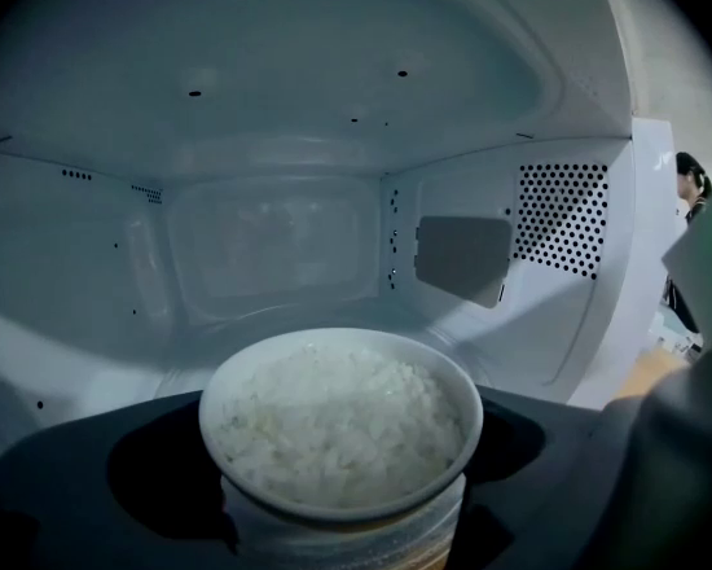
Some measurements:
What's the distance from my viewpoint to pixel <487, 213>?
Answer: approximately 133 mm
What's the distance from my viewpoint to pixel <332, 292>?
Answer: approximately 263 mm
What's the distance from my viewpoint to pixel <467, 351>?
Answer: approximately 159 mm
What's the distance from my viewpoint to pixel <452, 276>?
Answer: approximately 174 mm
What's the distance from my viewpoint to pixel <185, 240>?
Answer: approximately 171 mm
What's the distance from my viewpoint to pixel <271, 149>?
Answer: approximately 151 mm
Give me the direct distance from pixel <467, 351> to pixel <185, 240>.
Answer: approximately 311 mm
Straight-line distance, pixel <487, 213> to pixel <304, 261>?
Answer: approximately 197 mm
